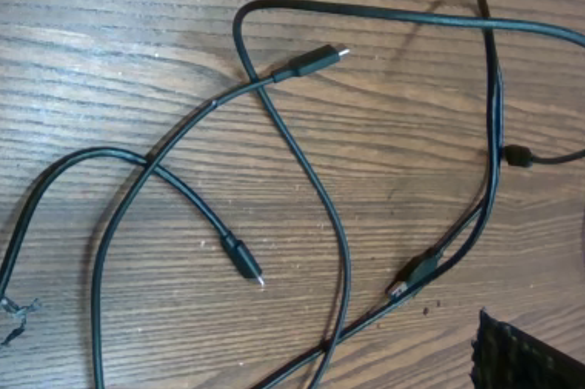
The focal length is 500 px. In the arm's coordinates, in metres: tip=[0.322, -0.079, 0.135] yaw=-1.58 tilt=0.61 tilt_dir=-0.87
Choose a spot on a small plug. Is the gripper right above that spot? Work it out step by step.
Small plug: at (239, 254)
Going straight down, the gripper lands at: (83, 216)
Gap right in the image ≈ 0.077 m
Gap up in the image ≈ -0.024 m
Image right, in the arm's axes = (cos(yaw), sin(yaw)) = (cos(-1.58), sin(-1.58)) = (-0.009, -1.000)
Image up, in the arm's axes = (-sin(yaw), cos(yaw)) = (1.000, -0.009)
Move = gap right · image right + gap up · image up = 0.077 · (-0.009, -1.000) + (-0.024) · (1.000, -0.009) = (-0.025, -0.077) m
New position = tip + move = (0.322, -0.079) + (-0.025, -0.077) = (0.297, -0.156) m
Distance to move = √((-0.025)² + (-0.077)²) = 0.081 m
Lined up (within 0.02 m)? 0.081 ≥ 0.02, so no
